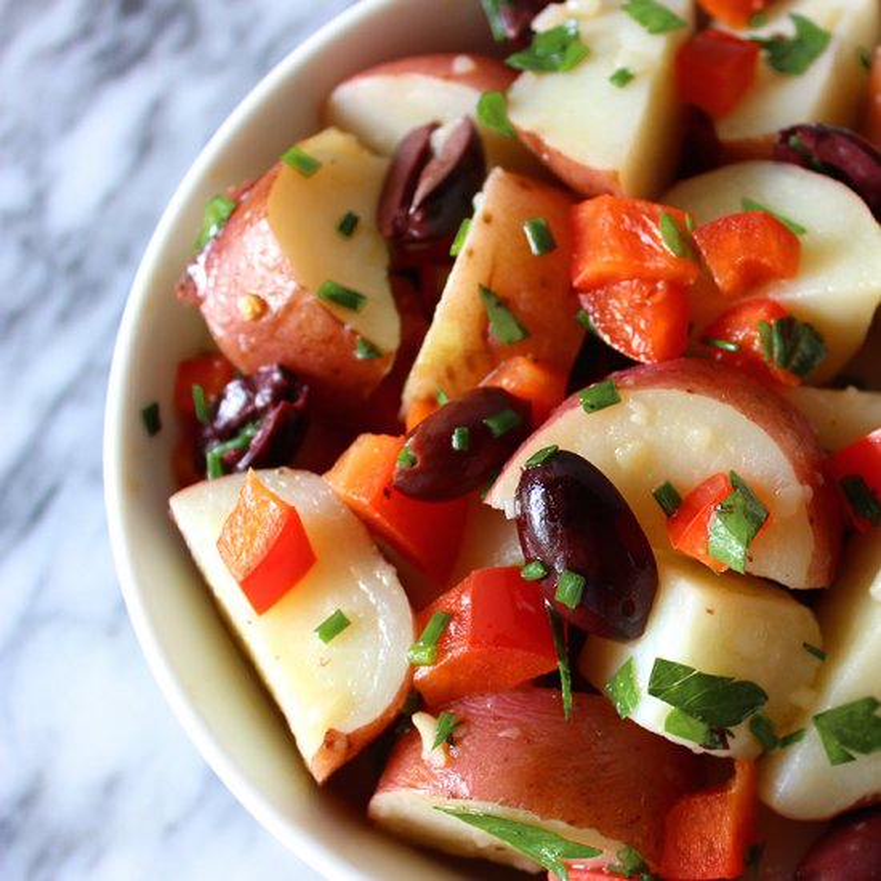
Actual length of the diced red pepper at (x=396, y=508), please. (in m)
0.022 metres
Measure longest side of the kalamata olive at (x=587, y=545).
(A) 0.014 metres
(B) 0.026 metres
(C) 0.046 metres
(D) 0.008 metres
(B)
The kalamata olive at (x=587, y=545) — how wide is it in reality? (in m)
0.015 metres
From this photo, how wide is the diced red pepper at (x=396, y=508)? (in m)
0.014 metres
